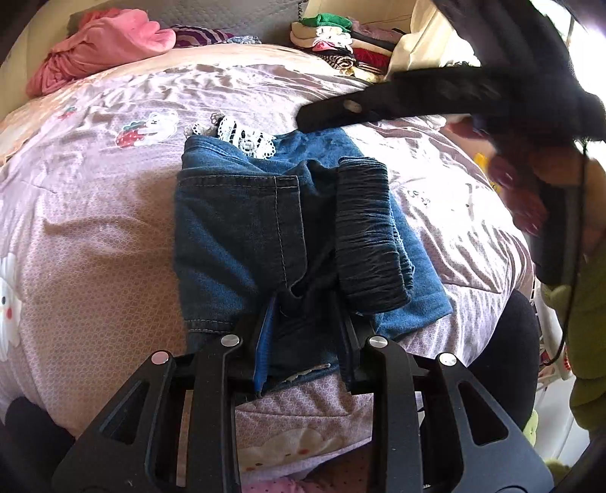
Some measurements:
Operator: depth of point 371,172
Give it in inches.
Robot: about 5.2in
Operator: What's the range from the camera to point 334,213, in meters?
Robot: about 0.134m
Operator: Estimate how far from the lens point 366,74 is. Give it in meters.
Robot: about 1.390m
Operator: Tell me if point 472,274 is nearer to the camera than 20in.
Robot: yes
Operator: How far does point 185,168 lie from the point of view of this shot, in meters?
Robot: about 0.145m
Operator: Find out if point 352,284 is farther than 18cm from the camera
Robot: no
